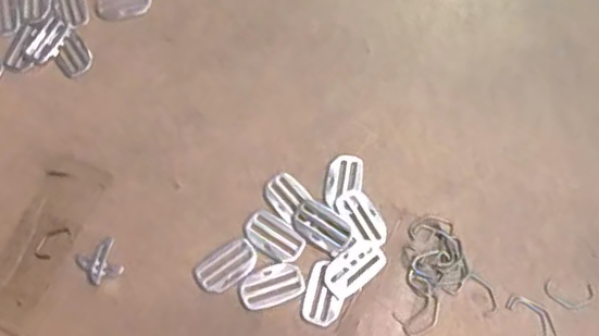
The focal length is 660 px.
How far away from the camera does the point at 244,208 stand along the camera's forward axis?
49.2 cm

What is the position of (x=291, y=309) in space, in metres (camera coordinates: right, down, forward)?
(-0.005, 0.100, 0.463)

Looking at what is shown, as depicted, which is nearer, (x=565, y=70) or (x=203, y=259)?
(x=203, y=259)

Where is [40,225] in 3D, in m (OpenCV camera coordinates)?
(-0.193, 0.043, 0.489)

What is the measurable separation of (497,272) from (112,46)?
0.355 m

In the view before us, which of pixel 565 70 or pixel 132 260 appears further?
pixel 565 70

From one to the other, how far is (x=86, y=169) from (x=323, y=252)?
0.194m

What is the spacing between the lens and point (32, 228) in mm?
488

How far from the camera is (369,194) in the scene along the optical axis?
1.627ft

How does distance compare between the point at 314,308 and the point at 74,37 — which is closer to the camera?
the point at 314,308

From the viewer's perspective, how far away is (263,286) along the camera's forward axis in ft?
1.542

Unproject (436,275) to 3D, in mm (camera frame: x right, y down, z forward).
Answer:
(98, 77, 470)

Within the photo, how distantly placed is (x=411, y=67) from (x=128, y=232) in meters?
0.255

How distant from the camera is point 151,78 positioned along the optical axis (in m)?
0.528

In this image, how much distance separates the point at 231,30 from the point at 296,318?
0.240 m

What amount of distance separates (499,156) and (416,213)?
0.080m

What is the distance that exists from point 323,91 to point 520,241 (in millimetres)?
188

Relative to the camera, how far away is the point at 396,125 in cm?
51.2

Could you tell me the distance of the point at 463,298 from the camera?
1.530ft

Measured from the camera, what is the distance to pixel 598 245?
47.9 centimetres

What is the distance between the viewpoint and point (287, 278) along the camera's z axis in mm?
472
